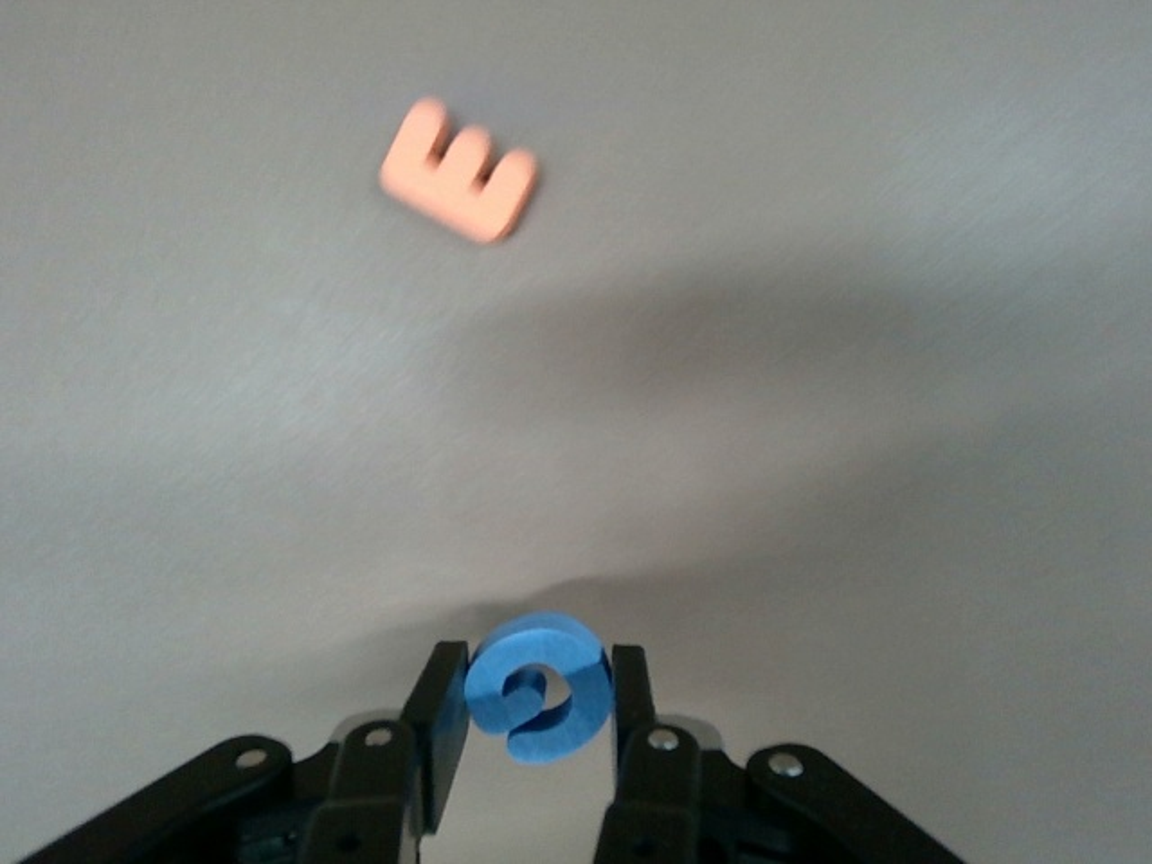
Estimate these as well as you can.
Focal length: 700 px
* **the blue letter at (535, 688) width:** 3.3 centimeters.
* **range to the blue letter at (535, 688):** 15.6 centimeters.
